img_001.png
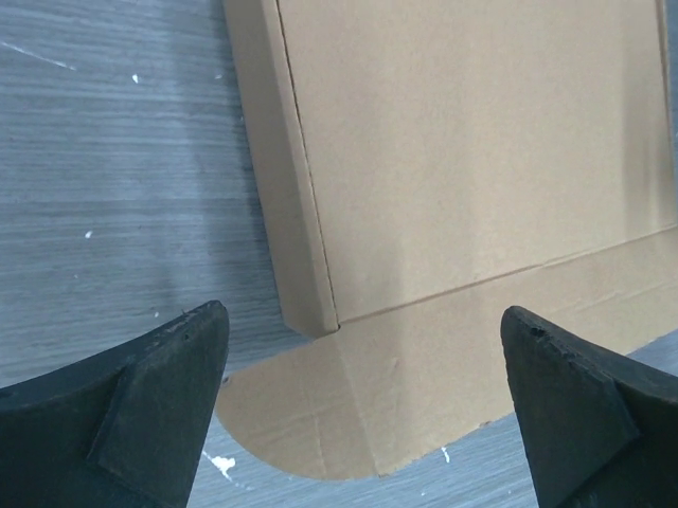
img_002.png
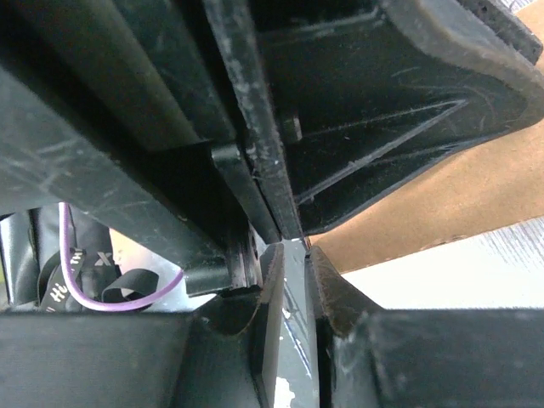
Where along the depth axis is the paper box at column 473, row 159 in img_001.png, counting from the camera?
Roughly 0.216 m.
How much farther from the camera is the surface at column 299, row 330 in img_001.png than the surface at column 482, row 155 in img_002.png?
0.103 m.
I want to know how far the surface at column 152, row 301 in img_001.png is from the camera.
Roughly 0.218 m.
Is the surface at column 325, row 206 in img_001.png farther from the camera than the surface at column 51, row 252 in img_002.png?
No.
